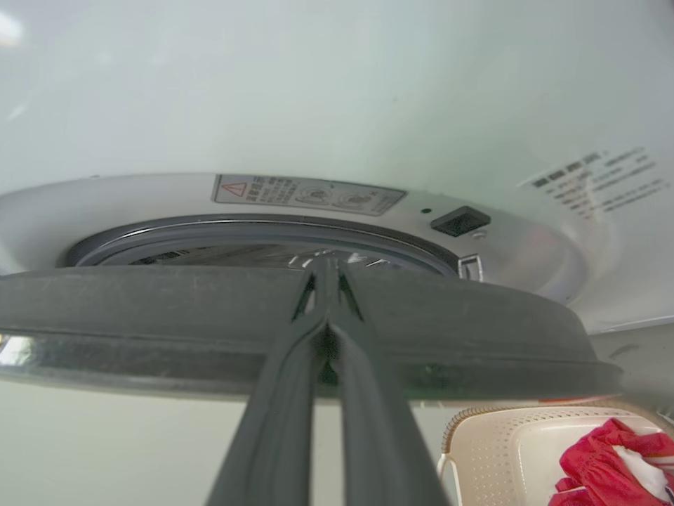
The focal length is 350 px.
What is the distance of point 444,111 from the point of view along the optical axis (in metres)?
0.102

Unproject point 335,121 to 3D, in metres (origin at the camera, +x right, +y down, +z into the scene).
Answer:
(-0.001, -0.039, 0.104)

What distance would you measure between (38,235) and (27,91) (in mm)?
131

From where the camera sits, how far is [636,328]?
0.464 metres

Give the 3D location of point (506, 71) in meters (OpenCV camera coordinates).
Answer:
(0.044, -0.047, 0.090)

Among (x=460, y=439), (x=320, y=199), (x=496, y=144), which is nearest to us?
(x=496, y=144)

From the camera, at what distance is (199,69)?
0.281 ft

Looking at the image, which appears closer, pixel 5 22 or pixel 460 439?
pixel 5 22

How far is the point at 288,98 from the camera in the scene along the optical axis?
3.75 inches

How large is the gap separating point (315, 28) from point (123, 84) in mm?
53

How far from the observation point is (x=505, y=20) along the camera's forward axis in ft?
0.256

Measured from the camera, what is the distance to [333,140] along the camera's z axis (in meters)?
0.112

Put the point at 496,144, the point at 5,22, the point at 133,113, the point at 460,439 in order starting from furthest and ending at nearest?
the point at 460,439 → the point at 496,144 → the point at 133,113 → the point at 5,22

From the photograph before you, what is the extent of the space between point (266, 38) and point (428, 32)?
0.038 meters

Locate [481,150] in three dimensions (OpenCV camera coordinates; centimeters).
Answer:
(4.9, -3.5, 11.9)

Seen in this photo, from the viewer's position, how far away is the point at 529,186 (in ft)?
0.461

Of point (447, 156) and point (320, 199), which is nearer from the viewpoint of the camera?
point (447, 156)

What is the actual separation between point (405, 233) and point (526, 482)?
1.879 ft

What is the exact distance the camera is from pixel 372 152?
118mm

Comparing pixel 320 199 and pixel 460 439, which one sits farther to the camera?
pixel 460 439

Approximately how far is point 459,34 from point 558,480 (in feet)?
2.109

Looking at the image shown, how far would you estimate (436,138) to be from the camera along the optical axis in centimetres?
11.3

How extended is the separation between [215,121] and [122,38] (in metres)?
0.031
